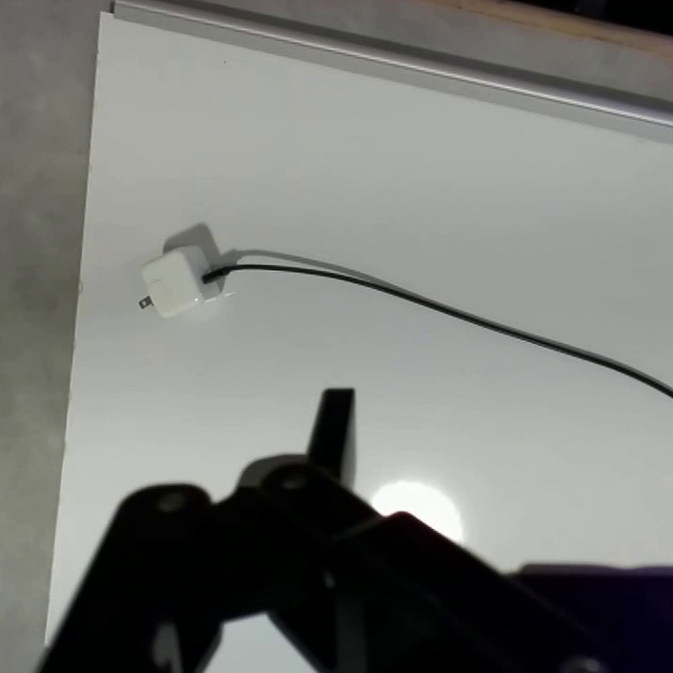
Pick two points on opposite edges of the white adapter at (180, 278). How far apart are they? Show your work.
True size ~ 5.1 cm
Edges: (148, 293), (208, 267)
Size in the image = sqrt((208 - 148)**2 + (293 - 267)**2) = 65 px
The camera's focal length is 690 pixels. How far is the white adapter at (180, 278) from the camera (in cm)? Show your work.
Depth = focal length * true size / size in the image = 690 * 5.1 / 65 = 54.1 cm
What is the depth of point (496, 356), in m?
0.49
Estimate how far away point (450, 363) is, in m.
0.50
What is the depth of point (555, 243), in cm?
46.5
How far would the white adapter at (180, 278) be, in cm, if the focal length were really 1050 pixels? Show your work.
Depth = focal length * true size / size in the image = 1050 * 5.1 / 65 = 82.4 cm
